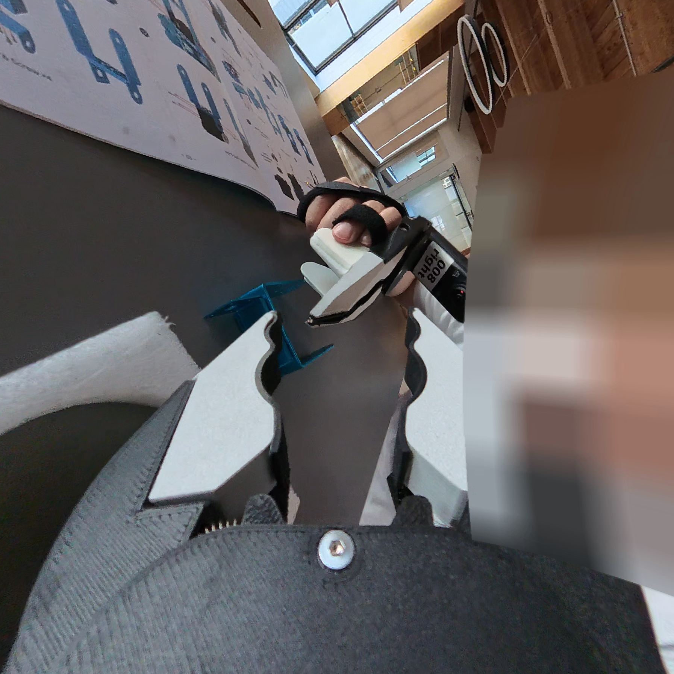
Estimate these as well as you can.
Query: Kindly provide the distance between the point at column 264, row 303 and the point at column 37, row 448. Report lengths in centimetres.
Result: 11
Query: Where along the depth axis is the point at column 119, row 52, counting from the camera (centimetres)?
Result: 18
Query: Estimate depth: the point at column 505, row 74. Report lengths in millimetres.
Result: 3147
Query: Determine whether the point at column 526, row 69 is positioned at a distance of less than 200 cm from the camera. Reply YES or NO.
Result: NO
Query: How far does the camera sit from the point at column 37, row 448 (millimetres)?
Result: 92
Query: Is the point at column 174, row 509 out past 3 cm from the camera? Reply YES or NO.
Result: YES
